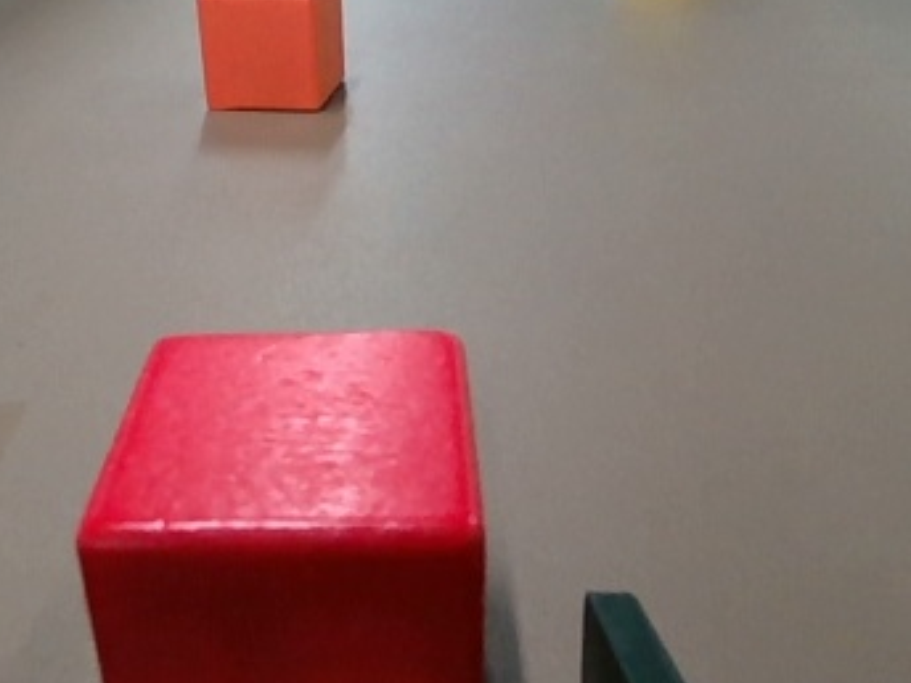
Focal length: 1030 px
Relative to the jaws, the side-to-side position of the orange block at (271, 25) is 2 centimeters left.
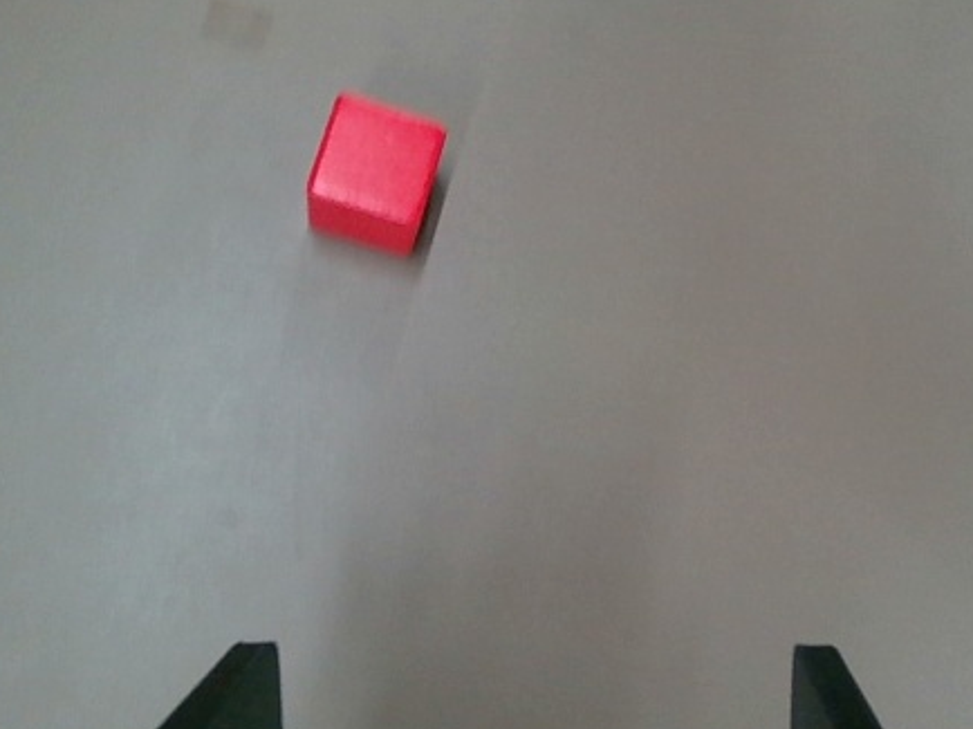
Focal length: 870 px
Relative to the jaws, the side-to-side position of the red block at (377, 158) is 8 centimeters left.
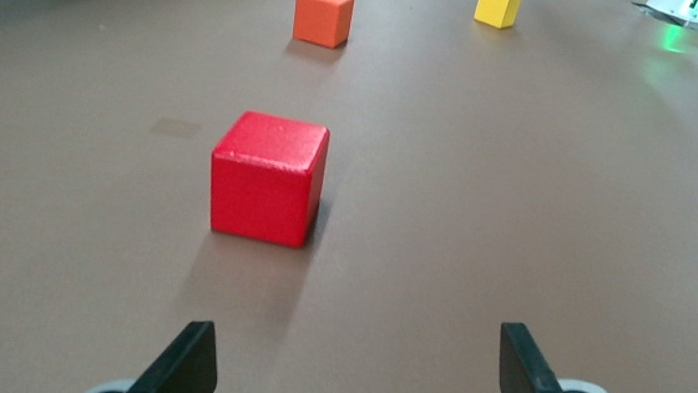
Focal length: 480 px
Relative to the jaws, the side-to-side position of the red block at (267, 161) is 5 centimeters left.
